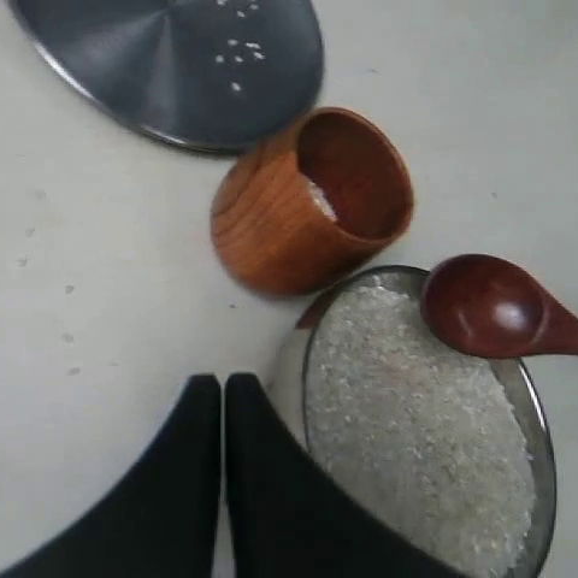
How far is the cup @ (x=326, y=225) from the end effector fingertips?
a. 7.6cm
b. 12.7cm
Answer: b
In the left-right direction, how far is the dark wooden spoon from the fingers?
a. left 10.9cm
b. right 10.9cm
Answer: b
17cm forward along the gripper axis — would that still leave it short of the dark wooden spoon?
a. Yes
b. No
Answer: b
